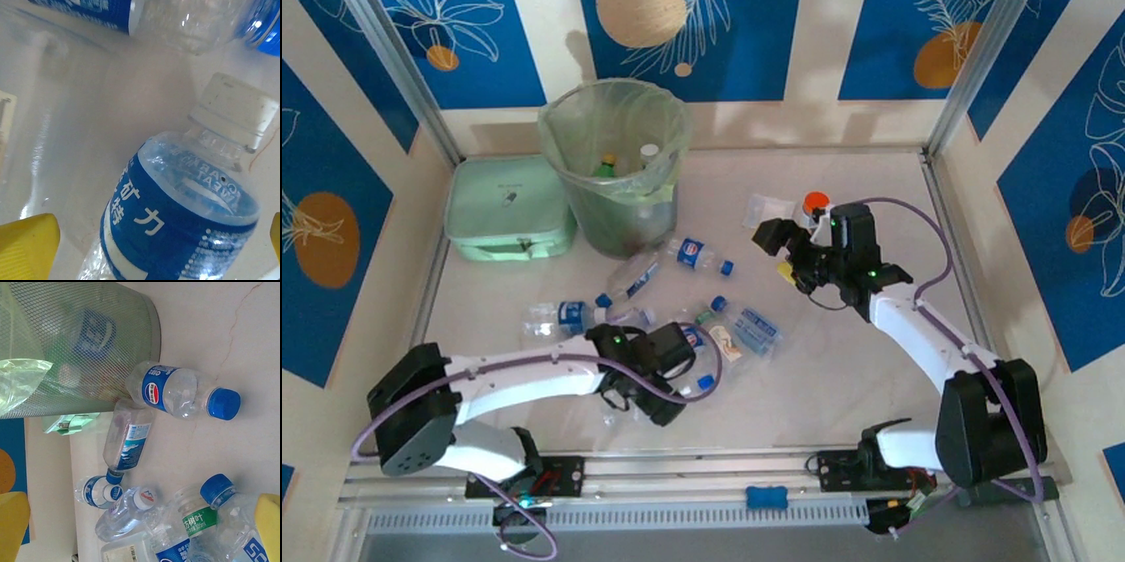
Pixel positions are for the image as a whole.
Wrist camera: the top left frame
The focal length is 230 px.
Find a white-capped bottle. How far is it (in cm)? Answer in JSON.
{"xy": [183, 222], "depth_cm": 7.8}
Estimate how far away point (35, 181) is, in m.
0.15
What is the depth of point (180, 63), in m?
0.12
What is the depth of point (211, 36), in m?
0.12
